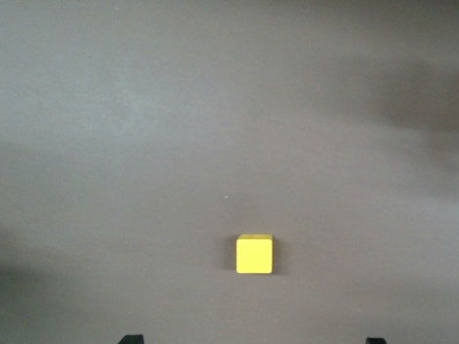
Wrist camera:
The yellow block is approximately 5.1cm in width.
